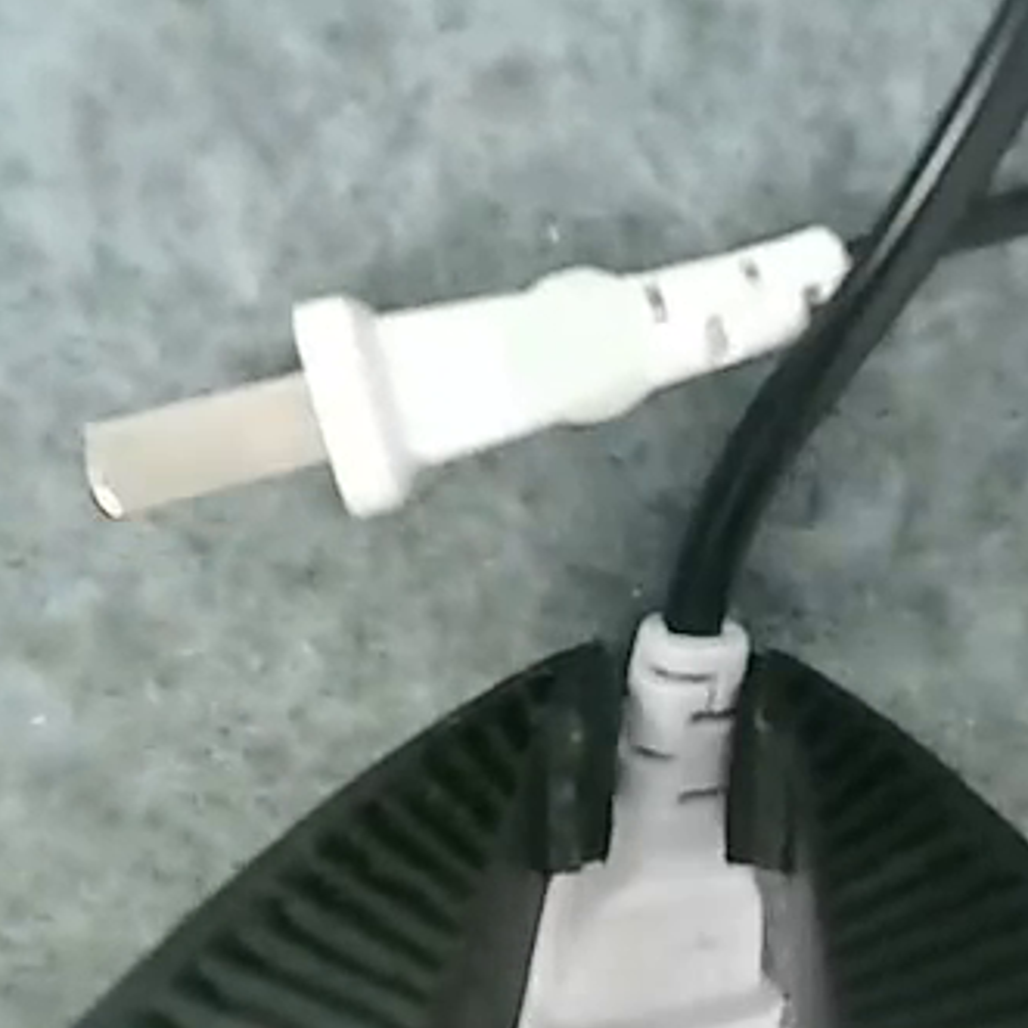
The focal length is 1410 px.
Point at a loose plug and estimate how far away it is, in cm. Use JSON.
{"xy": [523, 346], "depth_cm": 9.5}
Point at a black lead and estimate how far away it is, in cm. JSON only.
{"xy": [942, 135], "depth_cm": 10.4}
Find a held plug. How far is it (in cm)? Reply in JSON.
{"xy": [647, 923], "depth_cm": 12.1}
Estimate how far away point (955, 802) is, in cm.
10.4
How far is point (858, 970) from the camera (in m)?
0.090
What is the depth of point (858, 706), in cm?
11.7
